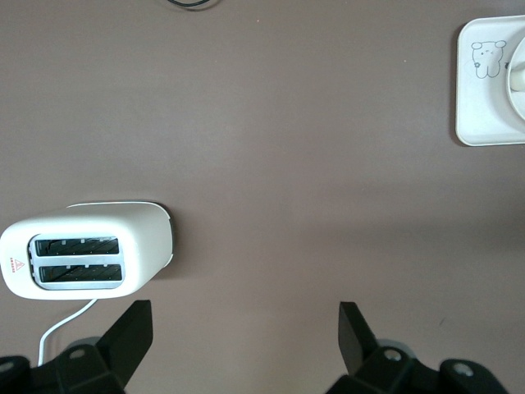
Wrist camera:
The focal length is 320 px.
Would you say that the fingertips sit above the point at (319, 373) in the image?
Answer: Yes
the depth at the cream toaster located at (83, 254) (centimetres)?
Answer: Approximately 49.3 cm
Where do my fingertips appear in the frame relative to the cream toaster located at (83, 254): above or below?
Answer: Below
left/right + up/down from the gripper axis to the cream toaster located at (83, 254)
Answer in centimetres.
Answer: 27.4 cm left / 5.1 cm down
